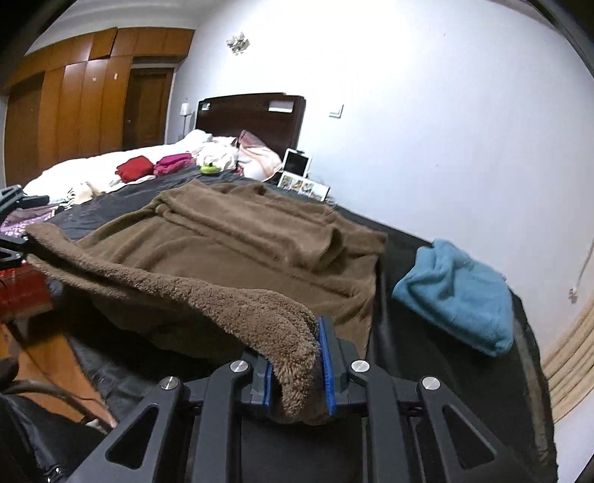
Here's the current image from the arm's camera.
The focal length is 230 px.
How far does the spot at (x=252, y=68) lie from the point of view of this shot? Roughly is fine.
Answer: It's roughly 62 inches from the lens.
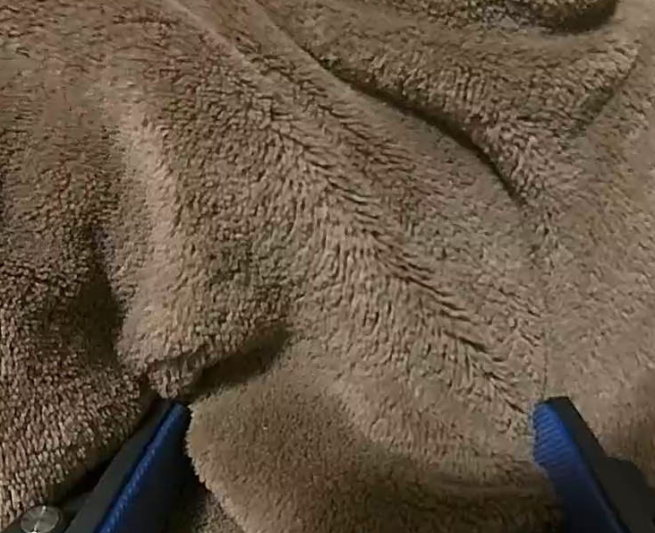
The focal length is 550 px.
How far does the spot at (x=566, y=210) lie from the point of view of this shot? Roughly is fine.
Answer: It's roughly 4 inches from the lens.
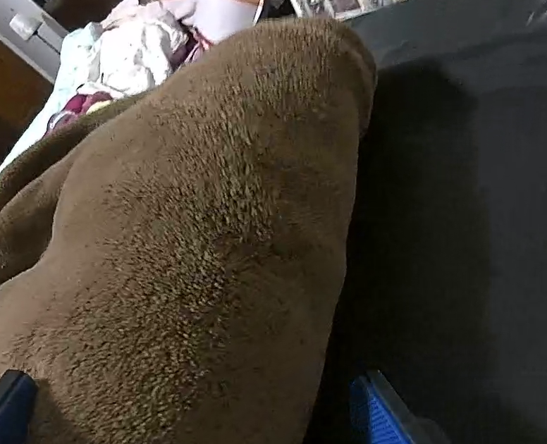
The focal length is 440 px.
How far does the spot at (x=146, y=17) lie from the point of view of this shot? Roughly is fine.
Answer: It's roughly 49 inches from the lens.
